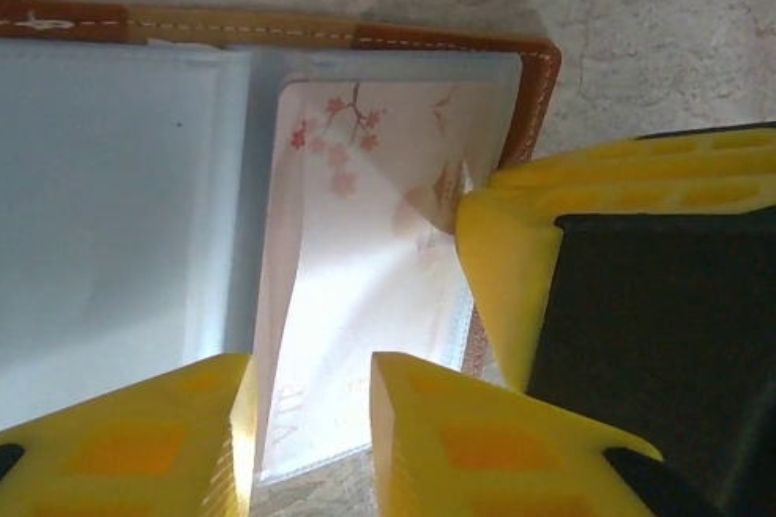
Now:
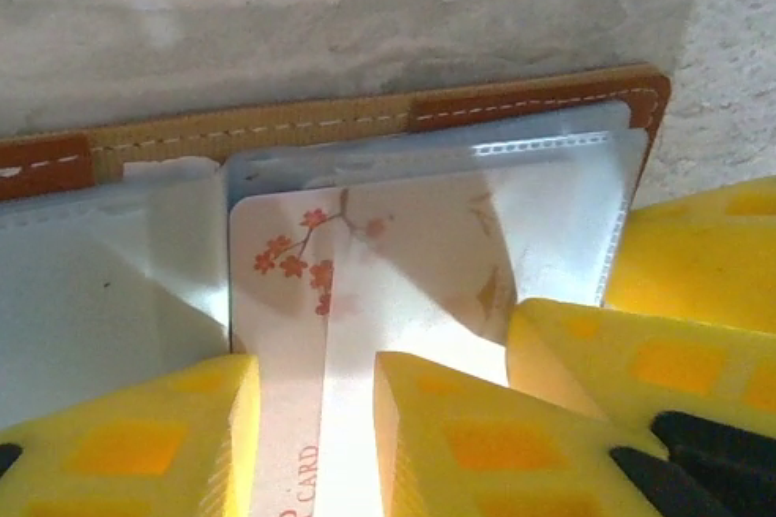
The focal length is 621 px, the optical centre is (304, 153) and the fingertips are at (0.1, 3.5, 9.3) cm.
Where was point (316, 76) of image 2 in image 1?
[312, 2]
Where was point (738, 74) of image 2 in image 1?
[640, 28]
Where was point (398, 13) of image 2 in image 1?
out of view
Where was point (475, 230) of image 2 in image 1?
[435, 130]
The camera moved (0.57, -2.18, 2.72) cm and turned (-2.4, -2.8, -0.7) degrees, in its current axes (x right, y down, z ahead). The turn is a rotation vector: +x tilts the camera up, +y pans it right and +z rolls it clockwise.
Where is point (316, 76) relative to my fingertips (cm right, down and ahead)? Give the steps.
Same point in image 1: (312, 2)
Lens distortion: small
Corrected for the turn = (312, 2) rotated by (2.4, 2.8, 0.7) degrees = (345, -26)
Shift in y = -26 - 76 = -102 px
Pixels from centre = -26 - 153 = -179 px
Depth = (focal length · move down - pixels from centre · move ahead) / shift = (621 · (-2.18) - (-179) · 2.72) / (-102) = (-1353.78 - (-486.88)) / (-102) = -866.9 / (-102) = 8.5 cm
Right of the camera = (x - centre x) · depth / focal length = (316 - 304) · 8.5 / 621 = 0.2 cm
Down from the camera = (y - centre y) · depth / focal length = (76 - 153) · 8.5 / 621 = -1.1 cm
Offset = (right, down, depth) - fingertips = (0.2, -1.1, 8.5) - (0.1, 3.5, 9.3) = (0.1, -4.6, -0.8) cm
Would closing now pinch that exact spot? no
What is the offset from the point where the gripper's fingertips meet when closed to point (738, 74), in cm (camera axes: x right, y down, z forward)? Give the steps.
Same point in image 1: (640, 28)
Lens distortion: small
Corrected for the turn = (640, 28) rotated by (2.4, 2.8, 0.7) degrees = (686, 1)
Shift in y = 1 - 74 = -73 px
Pixels from centre = 1 - 153 = -152 px
Depth = (focal length · move down - pixels from centre · move ahead) / shift = (621 · (-2.18) - (-152) · 2.72) / (-73) = (-1353.78 - (-413.44)) / (-73) = -940.34 / (-73) = 12.9 cm
Right of the camera ≈ 9.2 cm
Down from the camera ≈ -1.7 cm
Offset = (right, down, depth) - fingertips = (9.2, -1.7, 12.9) - (0.1, 3.5, 9.3) = (9.1, -5.2, 3.6) cm
Would closing now pinch that exact spot? no
